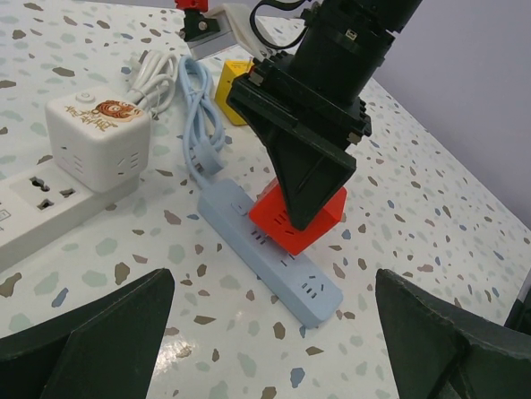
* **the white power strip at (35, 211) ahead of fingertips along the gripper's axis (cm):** 10
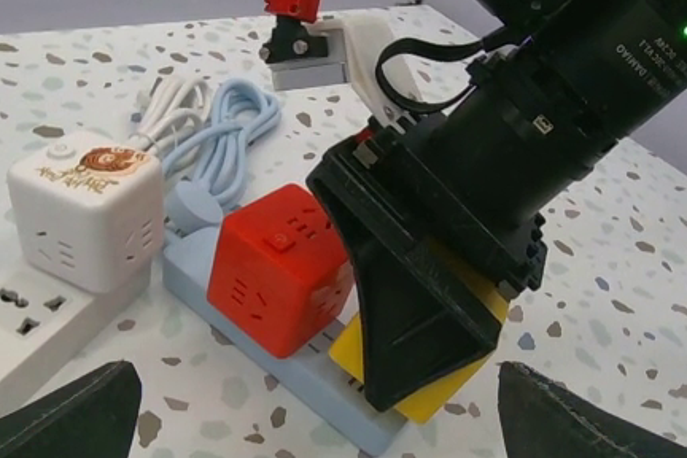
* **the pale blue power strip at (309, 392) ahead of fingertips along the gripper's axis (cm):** 10
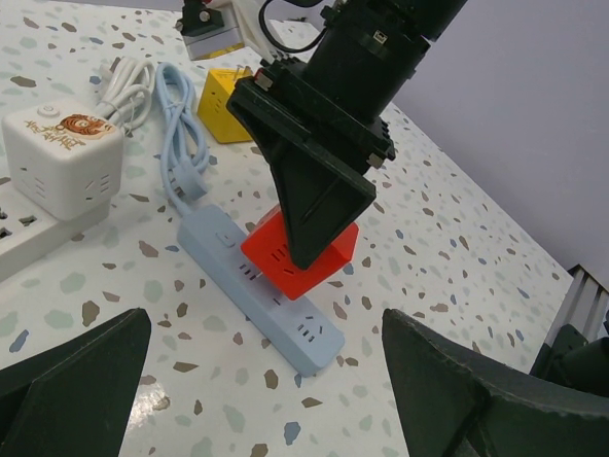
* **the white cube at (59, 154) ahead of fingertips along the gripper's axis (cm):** 13
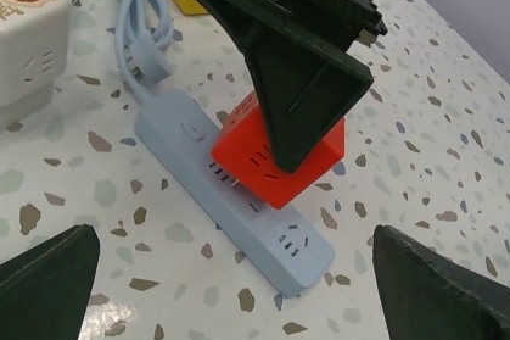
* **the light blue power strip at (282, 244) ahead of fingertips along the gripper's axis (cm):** 9
